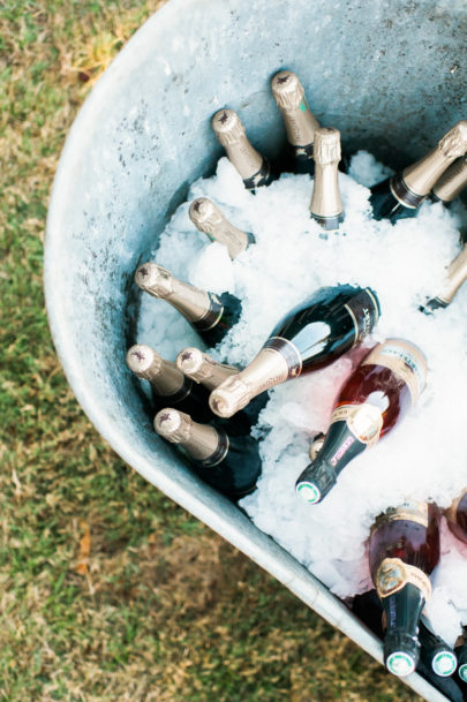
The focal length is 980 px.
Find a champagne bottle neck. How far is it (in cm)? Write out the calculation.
Pixel: (340, 448)
Edges: (303, 498), (373, 405)
Apparent size = √((373 - 303)² + (498 - 405)²) = 116 px
Real size ≈ 14.1 cm
Distance = focal length × real size / apparent size = 980 × 14.1 / 116 = 119.1 cm
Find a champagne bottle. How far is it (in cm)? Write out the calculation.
Pixel: (404, 576)
Edges: (399, 673), (408, 503)
Apparent size = √((408 - 399)² + (673 - 503)²) = 170 px
Real size ≈ 20.1 cm
Distance = focal length × real size / apparent size = 980 × 20.1 / 170 = 115.9 cm
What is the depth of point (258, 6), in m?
1.131
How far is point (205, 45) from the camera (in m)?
1.132
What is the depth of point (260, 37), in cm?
116.7
